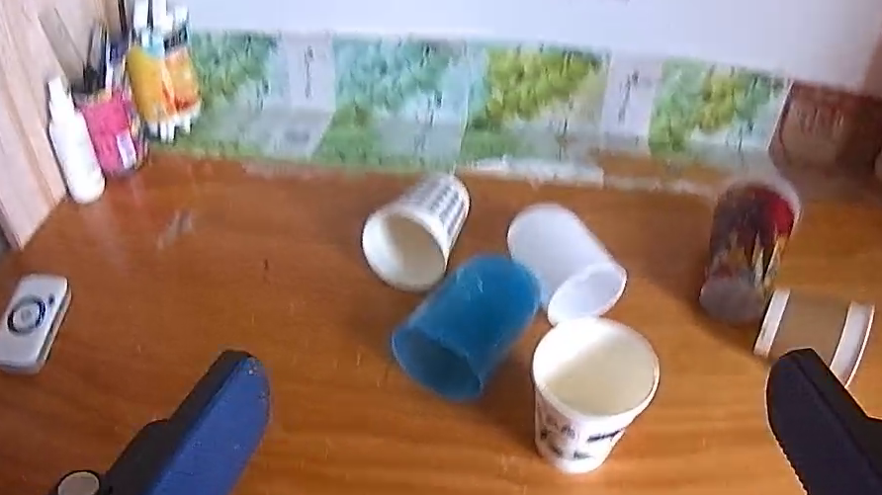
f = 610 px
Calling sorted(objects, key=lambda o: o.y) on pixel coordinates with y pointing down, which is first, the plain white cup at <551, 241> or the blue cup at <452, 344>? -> the plain white cup
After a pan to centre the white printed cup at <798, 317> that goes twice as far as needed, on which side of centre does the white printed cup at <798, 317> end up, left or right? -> left
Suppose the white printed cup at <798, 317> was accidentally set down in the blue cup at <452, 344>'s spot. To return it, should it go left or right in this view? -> right
